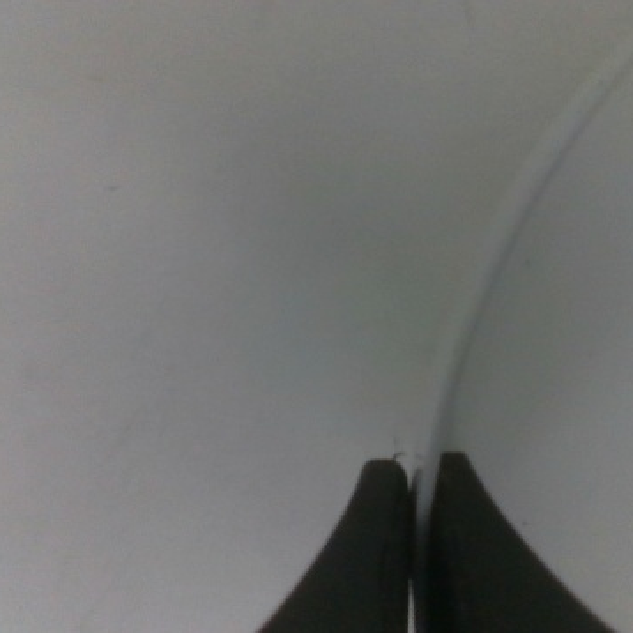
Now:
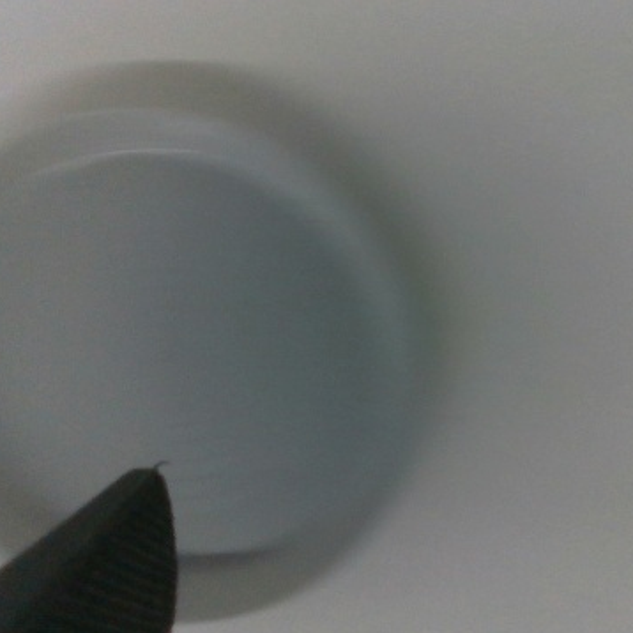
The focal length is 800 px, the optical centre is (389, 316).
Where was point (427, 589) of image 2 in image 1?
out of view
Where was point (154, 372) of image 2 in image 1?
out of view
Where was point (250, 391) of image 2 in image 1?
out of view
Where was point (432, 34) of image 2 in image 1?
out of view
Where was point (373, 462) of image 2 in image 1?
out of view
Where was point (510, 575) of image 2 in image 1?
out of view
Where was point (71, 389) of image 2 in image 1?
out of view
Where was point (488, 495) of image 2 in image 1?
out of view
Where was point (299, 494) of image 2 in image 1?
out of view
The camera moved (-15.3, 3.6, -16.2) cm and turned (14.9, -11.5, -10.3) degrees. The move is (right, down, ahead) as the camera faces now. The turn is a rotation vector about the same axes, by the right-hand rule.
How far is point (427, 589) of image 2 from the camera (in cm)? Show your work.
Same point in image 1: out of view, so can't triangulate
Estimated depth ≈ 31.1 cm
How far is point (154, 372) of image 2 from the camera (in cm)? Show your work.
Same point in image 1: out of view, so can't triangulate
Estimated depth ≈ 30.4 cm
